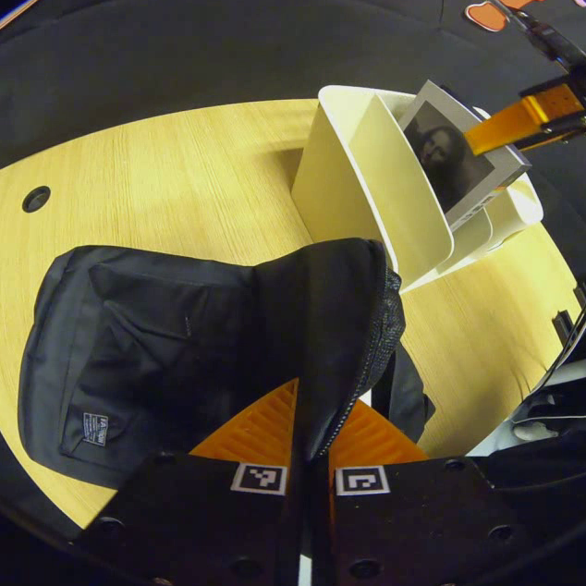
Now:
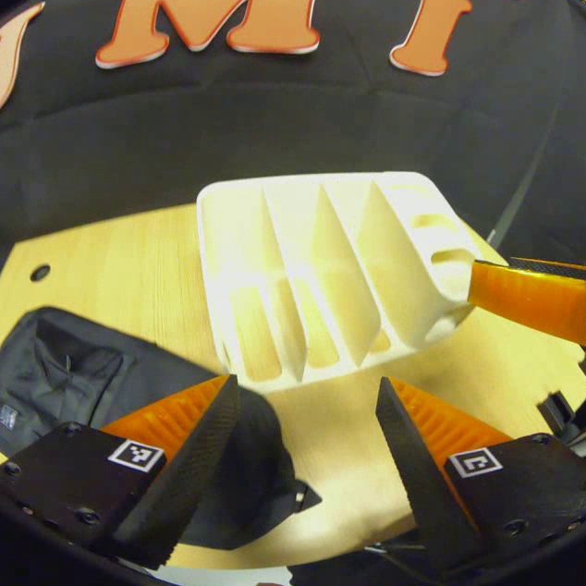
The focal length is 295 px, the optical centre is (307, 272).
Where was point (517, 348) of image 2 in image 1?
[533, 271]
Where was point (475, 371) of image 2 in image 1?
[512, 286]
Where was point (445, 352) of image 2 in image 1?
[493, 269]
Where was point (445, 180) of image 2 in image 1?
hidden
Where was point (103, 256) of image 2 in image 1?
[132, 171]
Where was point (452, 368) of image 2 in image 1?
[499, 283]
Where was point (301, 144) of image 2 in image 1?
[360, 60]
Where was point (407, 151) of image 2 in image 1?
[442, 83]
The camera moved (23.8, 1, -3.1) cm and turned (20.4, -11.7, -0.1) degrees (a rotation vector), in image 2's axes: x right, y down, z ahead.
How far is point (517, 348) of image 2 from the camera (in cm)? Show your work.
In image 1: (533, 271)
Lens distortion: too large to triangulate
Depth ≈ 42.4 cm
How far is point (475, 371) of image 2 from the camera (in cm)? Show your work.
In image 1: (512, 286)
Lens distortion: too large to triangulate
Depth ≈ 39.5 cm
